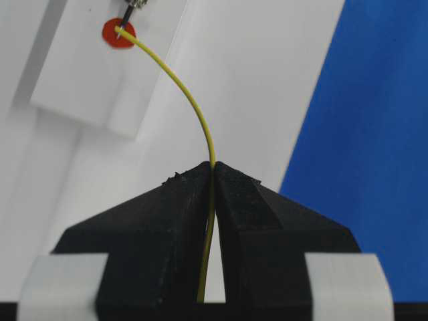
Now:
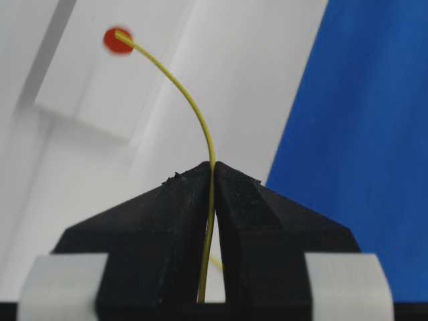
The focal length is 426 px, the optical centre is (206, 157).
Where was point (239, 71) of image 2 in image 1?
[249, 63]
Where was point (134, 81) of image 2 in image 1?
[136, 77]
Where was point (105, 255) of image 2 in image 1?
on the gripper
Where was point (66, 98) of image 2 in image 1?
[63, 97]
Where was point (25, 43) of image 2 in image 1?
[20, 38]
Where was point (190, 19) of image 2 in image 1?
[196, 8]
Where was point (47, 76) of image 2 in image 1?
[42, 74]
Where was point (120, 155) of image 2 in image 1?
[122, 155]
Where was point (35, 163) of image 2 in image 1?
[34, 165]
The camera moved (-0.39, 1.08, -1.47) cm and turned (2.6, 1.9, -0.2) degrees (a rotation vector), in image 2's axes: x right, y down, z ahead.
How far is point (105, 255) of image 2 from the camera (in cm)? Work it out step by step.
In image 1: it moves with the camera, so can't triangulate
Estimated depth ≈ 7.0 cm
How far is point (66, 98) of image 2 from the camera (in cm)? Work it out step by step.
In image 1: (63, 97)
Lens distortion: small
With the camera's turn undone = (63, 97) rotated by (-2.6, -1.9, 0.2) degrees = (48, 115)
Parallax in x = 48 − 66 = -18 px
Pixels from centre = 48 − 206 = -158 px
Depth = (focal length × move right − pixels from centre × move ahead) / parallax = (426 × (-0.39) − (-158) × (-1.47)) / (-18) = (-166.14 − 232.26) / (-18) = -398.4 / (-18) = 22.1 cm
